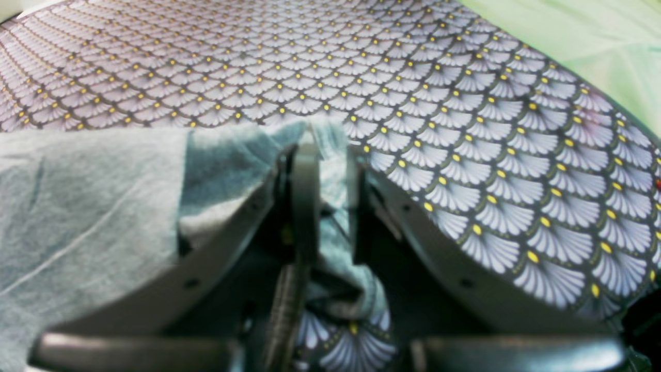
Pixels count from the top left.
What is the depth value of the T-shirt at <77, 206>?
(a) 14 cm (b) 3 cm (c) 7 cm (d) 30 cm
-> (a)
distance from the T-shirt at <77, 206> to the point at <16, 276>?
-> 4 cm.
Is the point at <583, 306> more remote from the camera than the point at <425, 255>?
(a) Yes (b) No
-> (a)
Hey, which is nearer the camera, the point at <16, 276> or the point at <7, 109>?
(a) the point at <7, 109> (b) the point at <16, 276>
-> (b)
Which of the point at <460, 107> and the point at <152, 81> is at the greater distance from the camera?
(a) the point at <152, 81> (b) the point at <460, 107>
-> (a)
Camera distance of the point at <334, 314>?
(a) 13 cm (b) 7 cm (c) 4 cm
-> (a)
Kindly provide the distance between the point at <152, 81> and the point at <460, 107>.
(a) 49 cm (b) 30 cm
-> (b)
